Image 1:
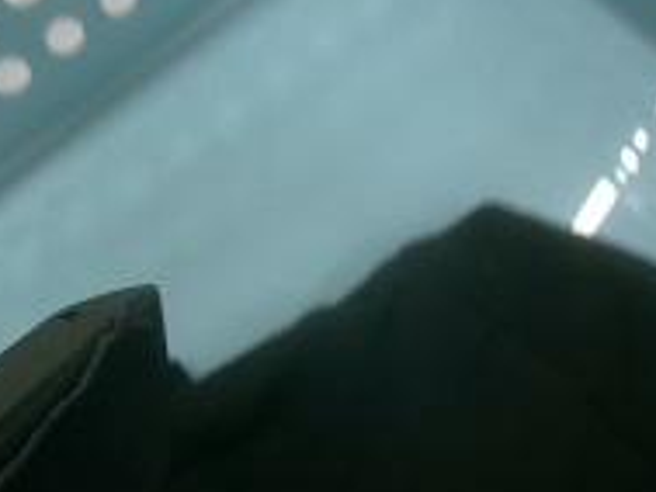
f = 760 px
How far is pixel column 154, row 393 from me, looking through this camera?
9.1 centimeters.
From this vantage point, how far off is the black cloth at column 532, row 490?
15.3 centimeters.
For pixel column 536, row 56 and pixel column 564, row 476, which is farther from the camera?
Pixel column 536, row 56.
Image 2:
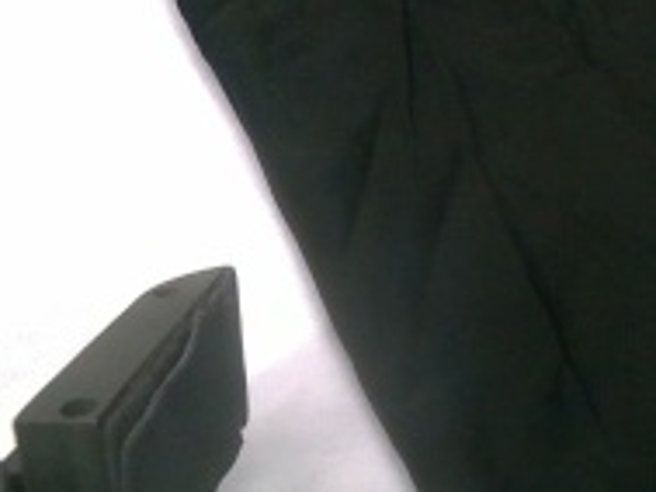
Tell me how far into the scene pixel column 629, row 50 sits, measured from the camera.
15.8 centimeters.
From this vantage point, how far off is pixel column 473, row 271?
13.4 centimeters.
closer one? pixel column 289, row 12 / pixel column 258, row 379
Pixel column 258, row 379.
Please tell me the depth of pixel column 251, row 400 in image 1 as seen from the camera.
16.5 centimeters.
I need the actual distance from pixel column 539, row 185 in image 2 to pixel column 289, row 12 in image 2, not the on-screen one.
6.1 centimeters.
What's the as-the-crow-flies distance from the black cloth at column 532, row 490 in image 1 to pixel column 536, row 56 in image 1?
10.1 centimeters.
